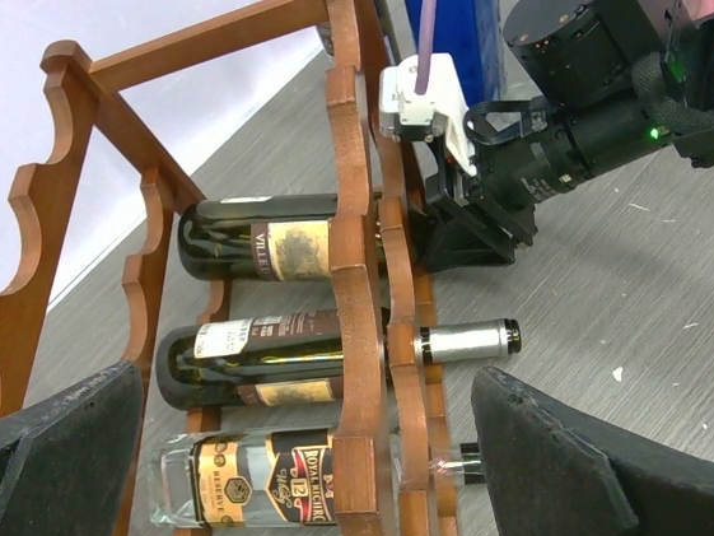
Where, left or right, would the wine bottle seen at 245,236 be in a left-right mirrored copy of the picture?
right
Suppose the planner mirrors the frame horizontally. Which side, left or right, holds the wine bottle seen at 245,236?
right
